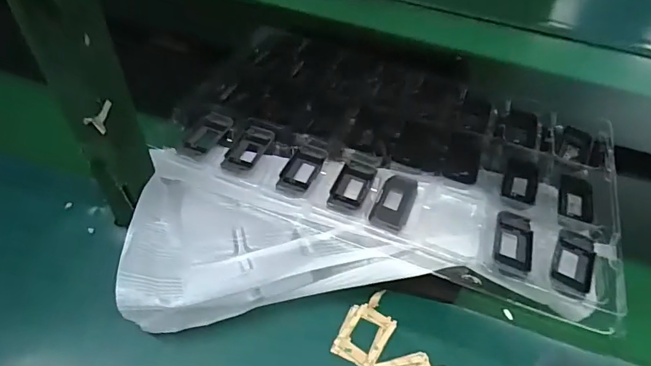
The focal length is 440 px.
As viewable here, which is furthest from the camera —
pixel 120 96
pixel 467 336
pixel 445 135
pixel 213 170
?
pixel 445 135

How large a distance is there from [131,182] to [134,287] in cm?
10.4

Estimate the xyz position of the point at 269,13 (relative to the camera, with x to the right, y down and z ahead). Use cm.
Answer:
(-9.2, -27.9, 72.8)

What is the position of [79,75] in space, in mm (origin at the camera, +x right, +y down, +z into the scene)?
(-189, -83, 341)

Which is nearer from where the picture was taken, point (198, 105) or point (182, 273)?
point (182, 273)

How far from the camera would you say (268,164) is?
496mm

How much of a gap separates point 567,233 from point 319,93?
334 mm

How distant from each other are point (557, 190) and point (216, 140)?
39.1 cm

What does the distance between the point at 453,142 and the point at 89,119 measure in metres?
0.386

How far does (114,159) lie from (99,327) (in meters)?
0.171

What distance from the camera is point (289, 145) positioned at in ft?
1.693

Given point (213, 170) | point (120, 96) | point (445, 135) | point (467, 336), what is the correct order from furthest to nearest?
point (445, 135) → point (213, 170) → point (467, 336) → point (120, 96)

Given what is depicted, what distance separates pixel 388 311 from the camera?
449mm

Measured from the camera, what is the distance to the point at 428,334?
0.435 meters

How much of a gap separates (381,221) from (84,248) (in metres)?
0.324

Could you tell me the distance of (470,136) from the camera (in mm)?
541

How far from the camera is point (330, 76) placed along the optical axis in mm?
610

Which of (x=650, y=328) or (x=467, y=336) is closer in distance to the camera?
(x=467, y=336)

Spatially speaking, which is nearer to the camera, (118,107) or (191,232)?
(118,107)

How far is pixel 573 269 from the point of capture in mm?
438

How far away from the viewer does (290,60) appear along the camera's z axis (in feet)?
2.080

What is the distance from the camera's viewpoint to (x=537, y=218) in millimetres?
471

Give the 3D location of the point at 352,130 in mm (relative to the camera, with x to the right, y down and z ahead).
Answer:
(33, -64, 542)
